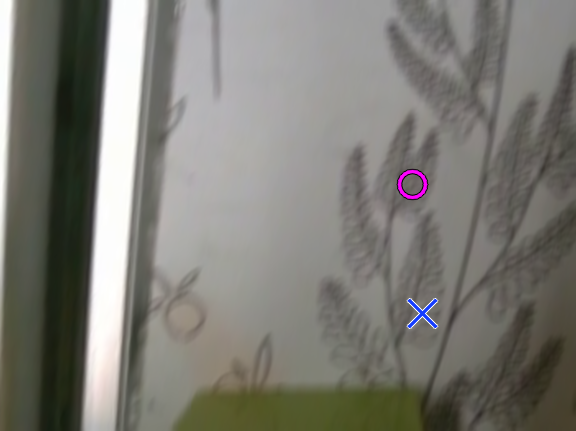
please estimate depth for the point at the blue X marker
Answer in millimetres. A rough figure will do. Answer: 86 mm.
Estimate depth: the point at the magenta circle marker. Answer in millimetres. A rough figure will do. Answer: 84 mm.
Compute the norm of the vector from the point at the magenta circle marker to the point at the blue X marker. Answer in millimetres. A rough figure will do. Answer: 18 mm.
